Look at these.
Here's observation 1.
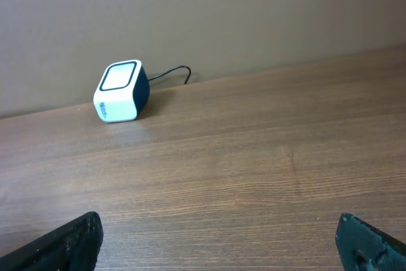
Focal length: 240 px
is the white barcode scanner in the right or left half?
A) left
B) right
A
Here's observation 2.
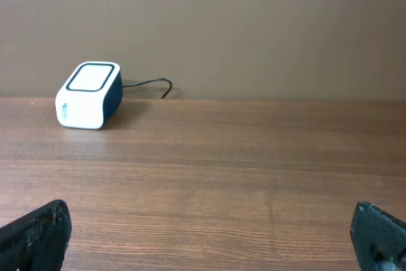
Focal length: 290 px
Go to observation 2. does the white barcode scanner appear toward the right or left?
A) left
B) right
A
